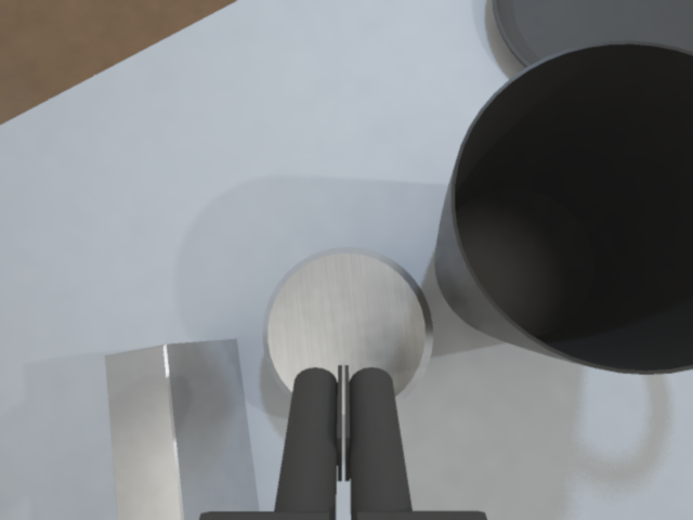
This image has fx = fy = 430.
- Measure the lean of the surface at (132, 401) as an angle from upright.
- 90°
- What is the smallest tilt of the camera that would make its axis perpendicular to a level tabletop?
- 11°
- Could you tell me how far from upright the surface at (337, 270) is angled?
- 90°
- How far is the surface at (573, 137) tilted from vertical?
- 2°
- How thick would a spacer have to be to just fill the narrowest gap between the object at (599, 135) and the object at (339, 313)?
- 0.4 inches
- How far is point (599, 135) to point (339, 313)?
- 5.3 inches
